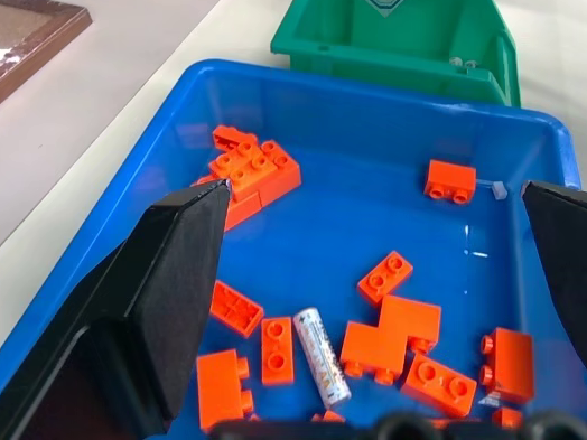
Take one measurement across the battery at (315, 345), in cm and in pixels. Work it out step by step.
True size ≈ 4.5 cm
Endpoints: (302, 311), (339, 402)
Size in the image = √((339 - 302)² + (402 - 311)²) = 98 px
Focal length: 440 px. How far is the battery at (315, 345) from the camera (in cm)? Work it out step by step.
Depth = focal length × true size / size in the image = 440 × 4.5 / 98 = 20.2 cm
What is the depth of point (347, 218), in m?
0.267
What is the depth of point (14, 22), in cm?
36.2
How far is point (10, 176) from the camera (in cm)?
27.8
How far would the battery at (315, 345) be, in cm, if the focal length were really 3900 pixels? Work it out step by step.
Depth = focal length × true size / size in the image = 3900 × 4.5 / 98 = 179.1 cm
